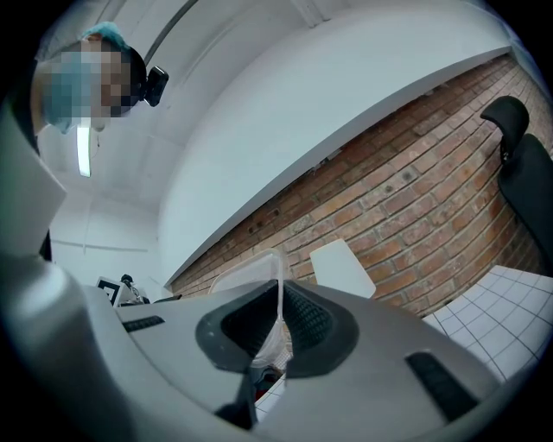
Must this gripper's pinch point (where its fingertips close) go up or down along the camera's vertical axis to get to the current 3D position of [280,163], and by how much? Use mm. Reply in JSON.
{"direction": "up", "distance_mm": 263}

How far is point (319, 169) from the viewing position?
0.538 meters

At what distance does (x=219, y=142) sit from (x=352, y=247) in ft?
3.481

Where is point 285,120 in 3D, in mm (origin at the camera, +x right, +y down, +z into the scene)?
(22, -432, 500)

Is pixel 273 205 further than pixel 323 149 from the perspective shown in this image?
Yes

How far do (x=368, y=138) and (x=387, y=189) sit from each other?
229mm

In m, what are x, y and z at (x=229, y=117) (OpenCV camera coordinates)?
(-0.397, -0.780, 0.833)

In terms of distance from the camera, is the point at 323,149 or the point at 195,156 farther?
the point at 195,156

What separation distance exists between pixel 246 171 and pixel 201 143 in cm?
95.4

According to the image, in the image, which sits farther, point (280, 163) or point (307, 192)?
point (307, 192)

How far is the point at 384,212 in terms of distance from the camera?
0.381 m

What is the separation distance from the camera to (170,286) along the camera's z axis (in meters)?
1.782

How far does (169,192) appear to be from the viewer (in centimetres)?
170.0

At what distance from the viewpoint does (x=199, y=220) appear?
84.2 cm

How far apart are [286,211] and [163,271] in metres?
2.296

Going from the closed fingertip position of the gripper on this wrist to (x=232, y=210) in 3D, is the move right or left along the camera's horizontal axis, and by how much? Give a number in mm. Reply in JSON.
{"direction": "left", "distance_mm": 231}

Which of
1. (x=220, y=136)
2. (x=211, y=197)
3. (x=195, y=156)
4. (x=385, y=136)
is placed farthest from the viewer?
(x=195, y=156)

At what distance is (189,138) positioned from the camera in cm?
150.0

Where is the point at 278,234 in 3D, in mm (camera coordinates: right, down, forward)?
(-9, 78, 618)

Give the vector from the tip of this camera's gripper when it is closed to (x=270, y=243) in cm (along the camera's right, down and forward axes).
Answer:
(-4.5, 7.2, 53.5)

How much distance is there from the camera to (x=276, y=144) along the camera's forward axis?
505mm

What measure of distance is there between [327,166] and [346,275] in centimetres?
43.0

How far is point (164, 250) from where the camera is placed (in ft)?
5.176

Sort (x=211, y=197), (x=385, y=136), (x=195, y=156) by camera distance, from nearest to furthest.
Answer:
(x=385, y=136) → (x=211, y=197) → (x=195, y=156)

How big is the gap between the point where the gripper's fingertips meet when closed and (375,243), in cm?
43.5

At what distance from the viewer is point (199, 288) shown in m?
1.058

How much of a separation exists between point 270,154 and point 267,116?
256 millimetres
